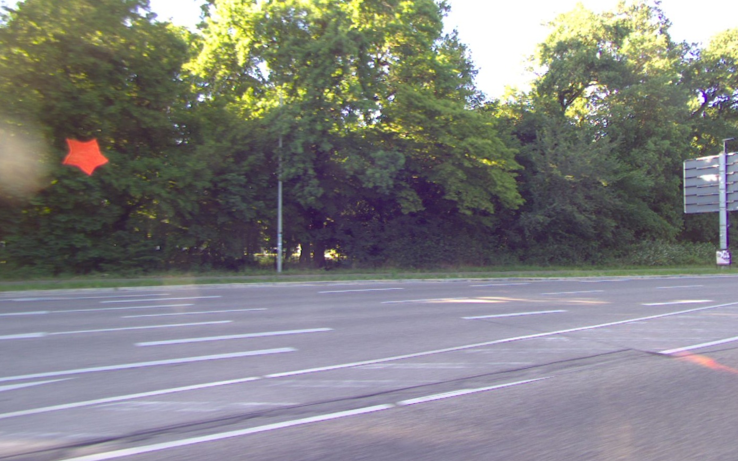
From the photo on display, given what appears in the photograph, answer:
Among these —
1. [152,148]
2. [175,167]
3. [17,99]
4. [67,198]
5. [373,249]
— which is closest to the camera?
[17,99]

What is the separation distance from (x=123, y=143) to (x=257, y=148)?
5.52m

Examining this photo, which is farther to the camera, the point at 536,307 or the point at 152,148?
the point at 152,148

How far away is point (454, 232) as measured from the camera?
1090 inches

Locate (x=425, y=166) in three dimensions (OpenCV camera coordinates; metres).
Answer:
(2.74, -3.01, 25.56)

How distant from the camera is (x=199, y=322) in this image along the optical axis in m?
8.87

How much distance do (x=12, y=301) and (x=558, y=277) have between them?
18.3 metres

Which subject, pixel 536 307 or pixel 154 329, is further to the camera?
pixel 536 307

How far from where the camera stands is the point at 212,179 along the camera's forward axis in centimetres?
2334

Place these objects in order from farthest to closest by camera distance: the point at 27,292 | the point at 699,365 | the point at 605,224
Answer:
the point at 605,224 > the point at 27,292 > the point at 699,365

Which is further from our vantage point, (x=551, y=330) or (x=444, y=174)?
(x=444, y=174)

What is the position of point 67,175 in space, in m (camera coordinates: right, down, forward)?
(-11.20, -1.95, 19.08)

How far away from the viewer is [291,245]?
3028 centimetres

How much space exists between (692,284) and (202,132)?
779 inches

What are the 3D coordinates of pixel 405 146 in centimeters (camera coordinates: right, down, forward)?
(164, -372, 2421)

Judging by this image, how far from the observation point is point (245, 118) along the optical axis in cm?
2307

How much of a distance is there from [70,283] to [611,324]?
1451 cm

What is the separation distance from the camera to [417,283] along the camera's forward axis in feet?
57.9

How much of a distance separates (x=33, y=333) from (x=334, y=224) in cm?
1907

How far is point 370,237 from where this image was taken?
1012 inches

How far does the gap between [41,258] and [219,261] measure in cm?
788

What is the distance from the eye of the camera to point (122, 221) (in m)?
22.5

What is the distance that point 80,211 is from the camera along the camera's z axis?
2050cm
